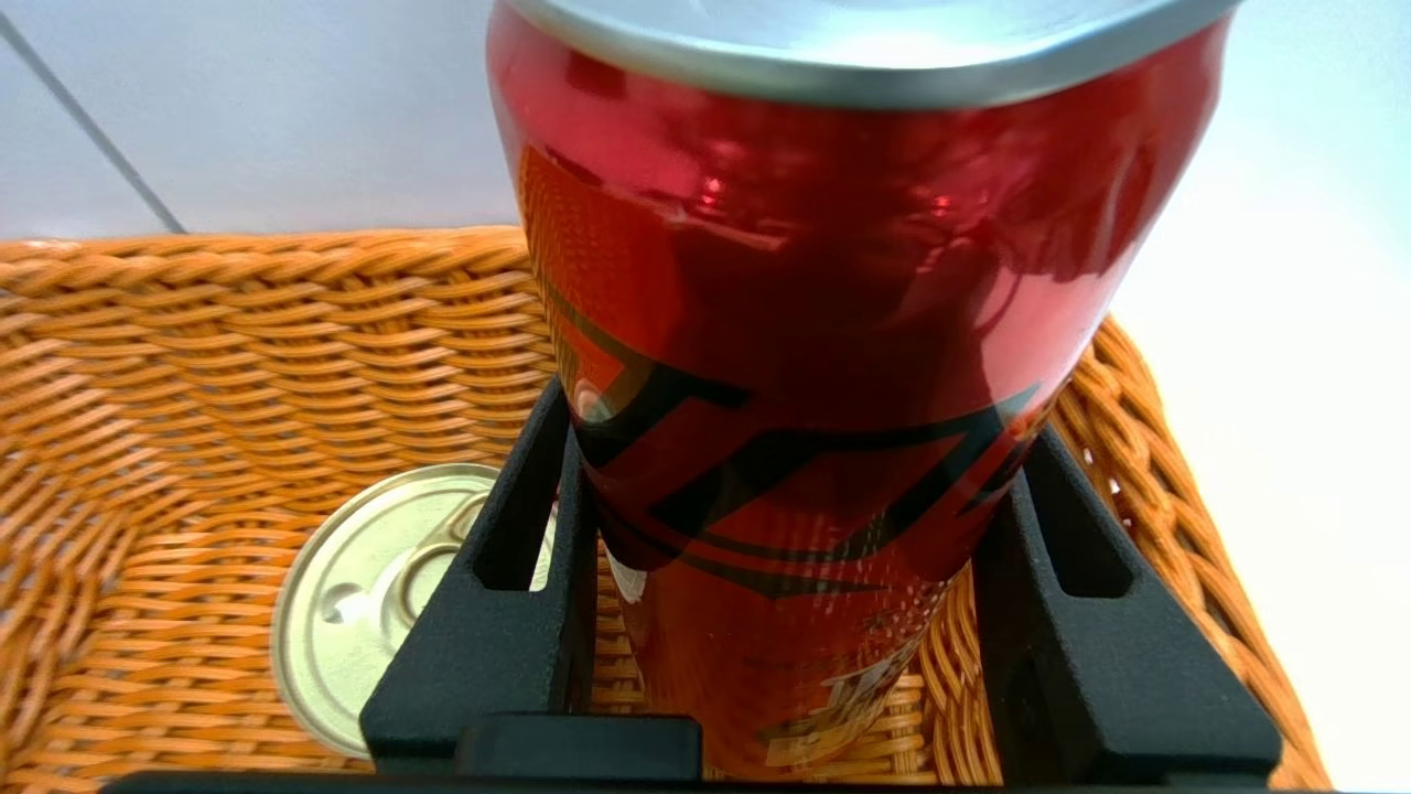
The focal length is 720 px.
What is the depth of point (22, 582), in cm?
18.5
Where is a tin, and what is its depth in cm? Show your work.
Position in the image: (375, 558)
Edges: (301, 723), (418, 469)
Span in the image = √((418 − 301)² + (723 − 469)²) = 280 px
Physical span ≈ 5.9 cm
Distance = focal length × physical span / span in the image = 720 × 5.9 / 280 = 15.2 cm
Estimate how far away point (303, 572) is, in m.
0.163
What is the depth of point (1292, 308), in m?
0.247
